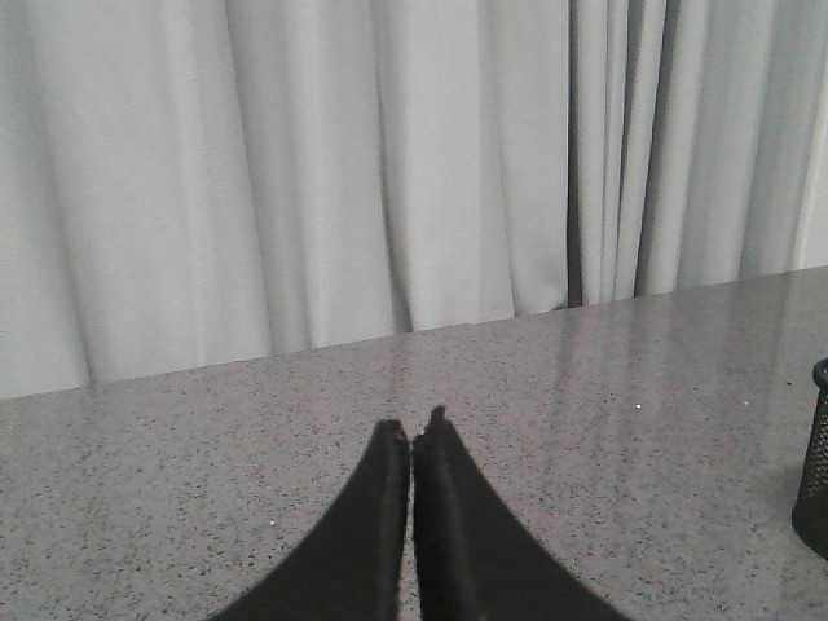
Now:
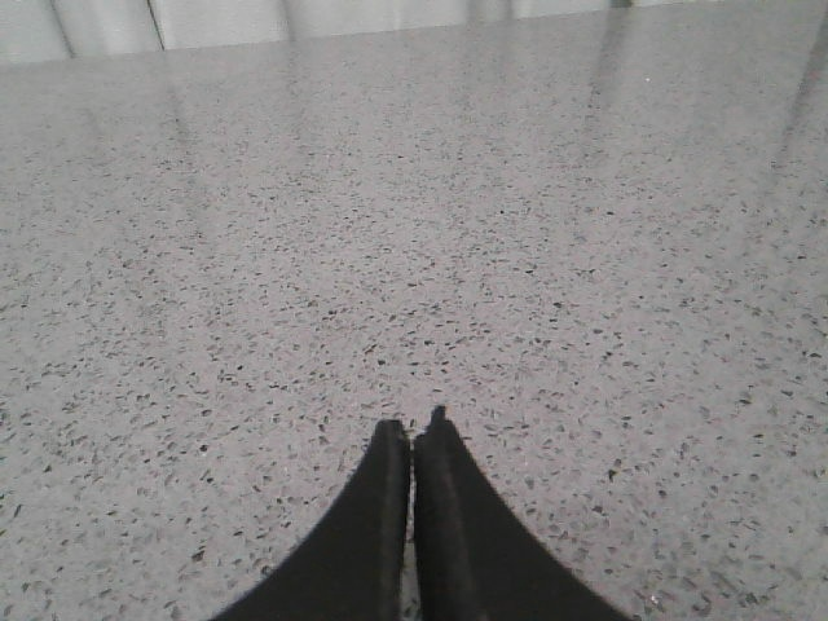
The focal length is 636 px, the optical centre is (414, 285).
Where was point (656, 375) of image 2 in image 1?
out of view
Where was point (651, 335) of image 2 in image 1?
out of view
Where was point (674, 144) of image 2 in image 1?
hidden
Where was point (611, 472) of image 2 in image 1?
out of view
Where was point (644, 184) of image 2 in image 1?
hidden
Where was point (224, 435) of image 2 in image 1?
out of view
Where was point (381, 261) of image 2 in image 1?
out of view
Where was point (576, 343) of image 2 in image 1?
out of view
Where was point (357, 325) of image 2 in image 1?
out of view
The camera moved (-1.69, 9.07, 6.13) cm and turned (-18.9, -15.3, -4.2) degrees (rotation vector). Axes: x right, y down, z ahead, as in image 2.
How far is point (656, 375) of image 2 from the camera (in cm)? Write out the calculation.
Match in image 1: out of view, so can't triangulate
Estimated depth ≈ 19.4 cm
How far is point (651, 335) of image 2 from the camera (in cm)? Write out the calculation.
Match in image 1: out of view, so can't triangulate
Estimated depth ≈ 20.9 cm
